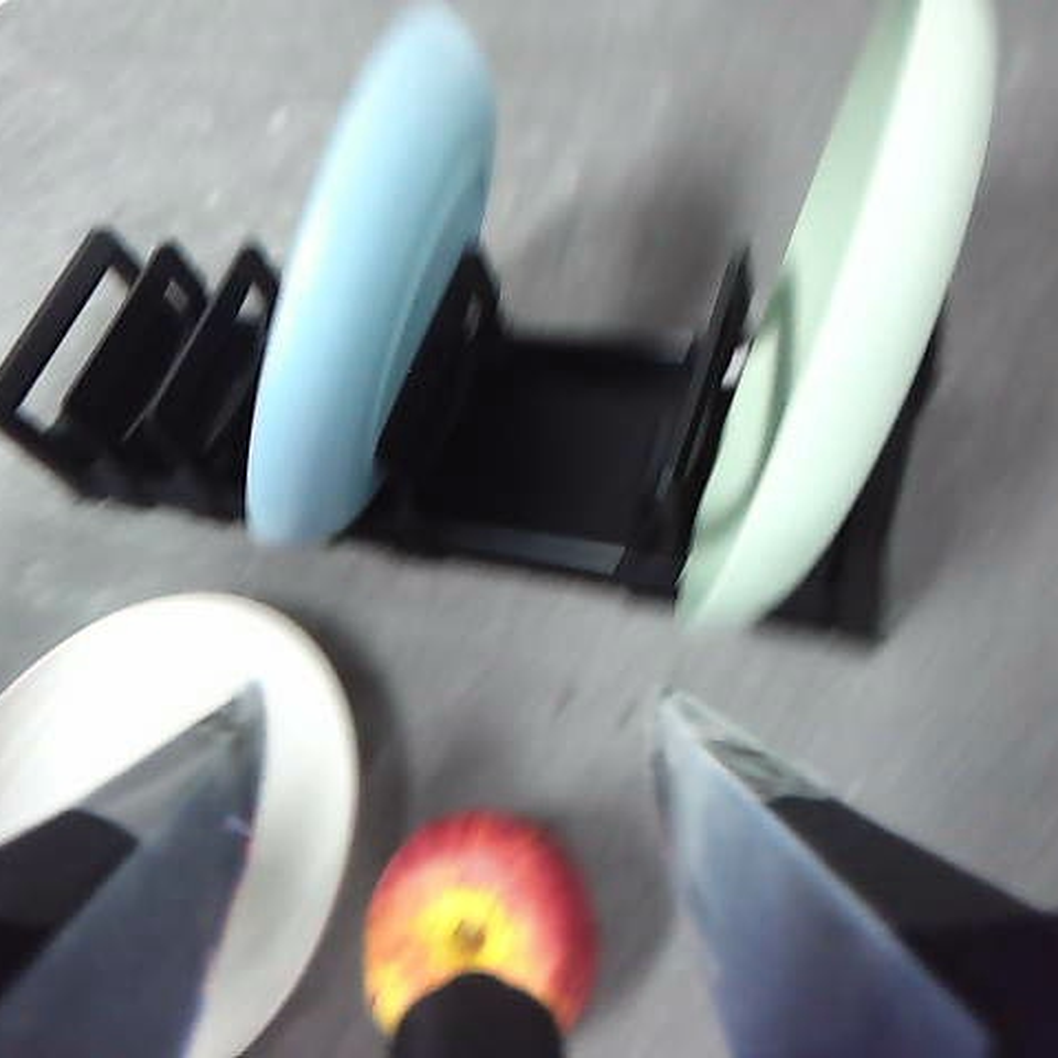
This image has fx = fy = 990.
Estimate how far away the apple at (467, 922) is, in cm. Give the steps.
Real size ≈ 6.8 cm
Edges: (367, 925), (594, 919)
Apparent size = √((594 − 367)² + (925 − 919)²) = 227 px
Distance from the camera = focal length × real size ÷ apparent size = 990 × 6.8 ÷ 227 = 29.7 cm
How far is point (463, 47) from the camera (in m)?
0.325
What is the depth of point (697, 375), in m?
0.356
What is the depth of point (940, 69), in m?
0.215
